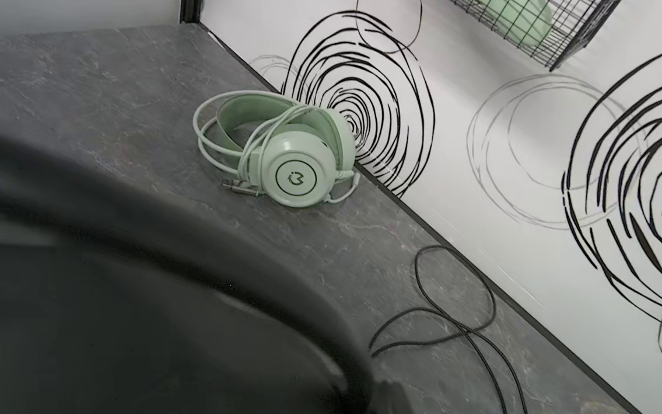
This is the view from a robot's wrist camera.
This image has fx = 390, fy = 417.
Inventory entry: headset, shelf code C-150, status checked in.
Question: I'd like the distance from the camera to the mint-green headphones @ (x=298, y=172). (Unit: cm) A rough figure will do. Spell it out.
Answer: Forty-eight centimetres

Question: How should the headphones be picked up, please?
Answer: Grip them gently by the headband, and avoid pulling on the attached cord.

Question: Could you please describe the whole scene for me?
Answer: A pair of pale green headphones rests on a grey, marble-patterned surface beside a white wall with black and grey line art. A thin black cable lies nearby, and part of a wire basket shows at the top. A large, dark, blurry object fills the lower left.

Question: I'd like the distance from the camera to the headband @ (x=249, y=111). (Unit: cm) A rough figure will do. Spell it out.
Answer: Sixty centimetres

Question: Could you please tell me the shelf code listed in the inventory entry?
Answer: The shelf code is C-150.

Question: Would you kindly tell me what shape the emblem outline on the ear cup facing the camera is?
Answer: The outline around the emblem is a circle.

